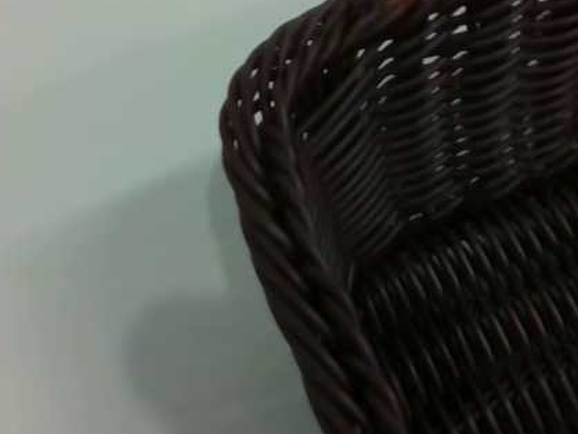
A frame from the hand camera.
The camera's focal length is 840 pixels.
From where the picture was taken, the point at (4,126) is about 38 cm away.
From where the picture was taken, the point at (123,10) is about 40 cm away.
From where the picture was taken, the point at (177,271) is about 35 cm away.
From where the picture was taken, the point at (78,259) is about 35 cm away.
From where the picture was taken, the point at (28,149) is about 37 cm away.
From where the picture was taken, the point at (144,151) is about 37 cm away.
